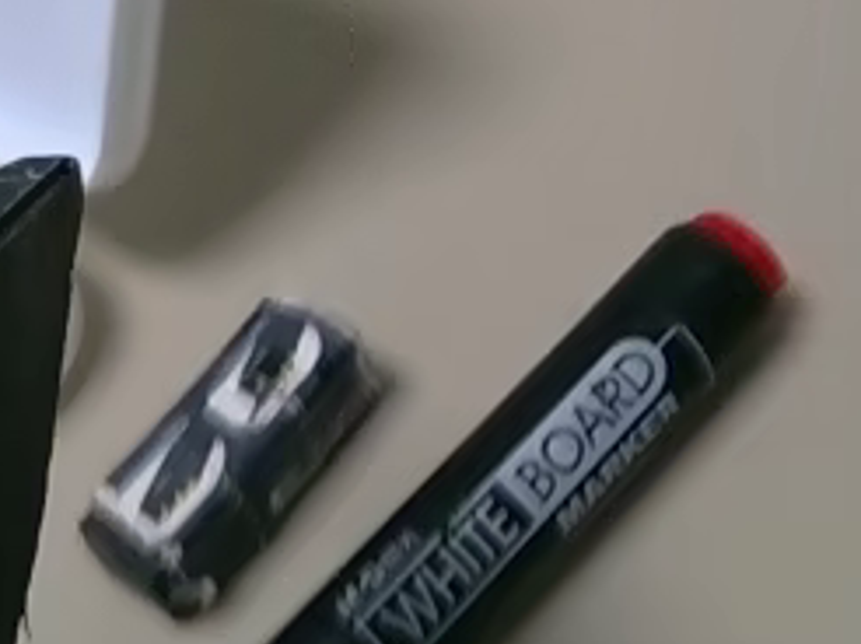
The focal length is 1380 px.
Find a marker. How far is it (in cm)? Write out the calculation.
Position in the image: (502, 516)
Opposite edges: (458, 450), (569, 557)
Apparent size = sqrt((569 - 458)**2 + (557 - 450)**2) = 154 px
Real size ~ 1.9 cm
Distance from the camera = focal length * real size / apparent size = 1380 * 1.9 / 154 = 17.0 cm
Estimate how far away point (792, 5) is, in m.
0.233
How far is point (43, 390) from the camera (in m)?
0.107
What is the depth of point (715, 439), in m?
0.181
